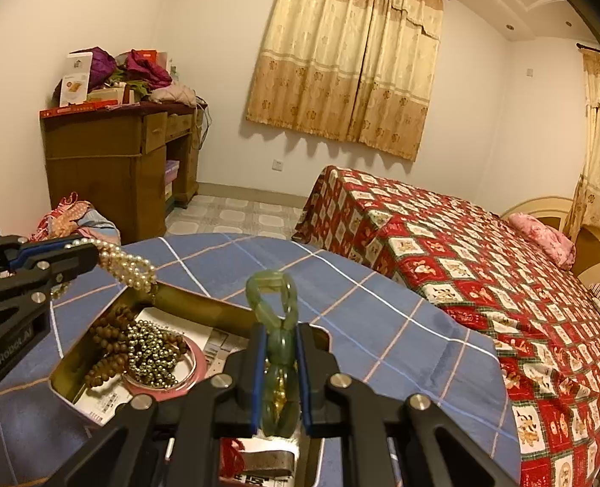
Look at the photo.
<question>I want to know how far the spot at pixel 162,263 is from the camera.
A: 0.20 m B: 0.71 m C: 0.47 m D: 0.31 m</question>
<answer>D</answer>
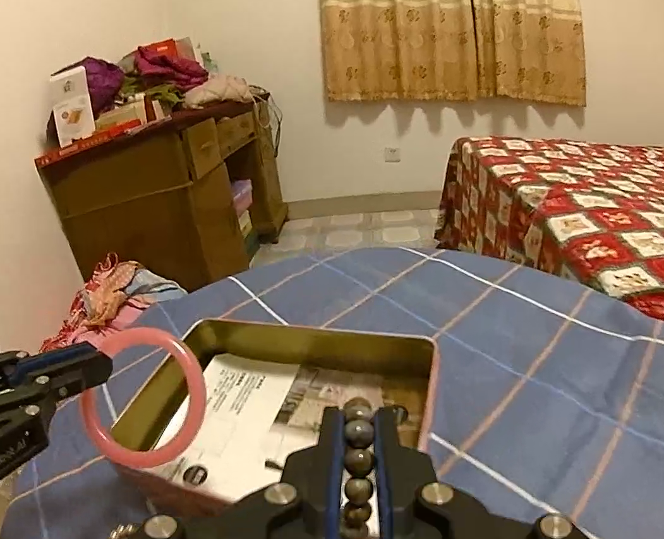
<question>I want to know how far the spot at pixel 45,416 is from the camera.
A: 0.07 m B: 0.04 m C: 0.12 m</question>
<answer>C</answer>
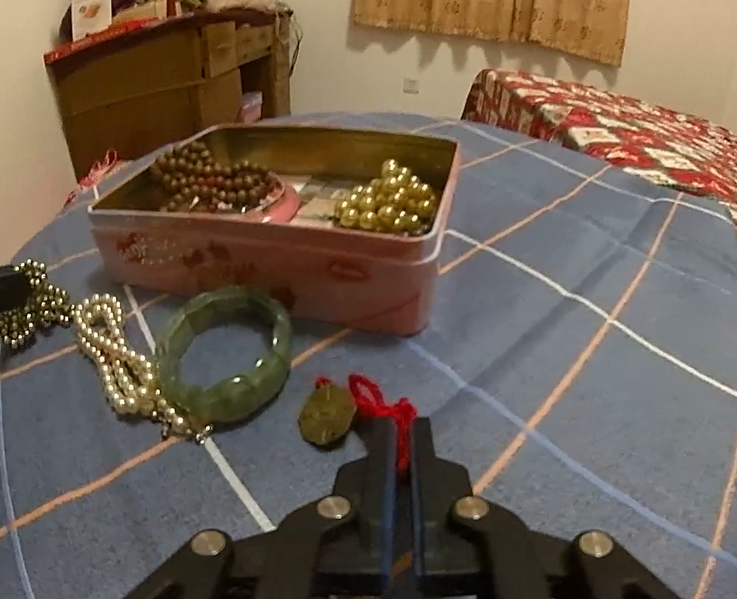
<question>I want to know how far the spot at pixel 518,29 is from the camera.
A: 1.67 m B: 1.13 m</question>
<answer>A</answer>
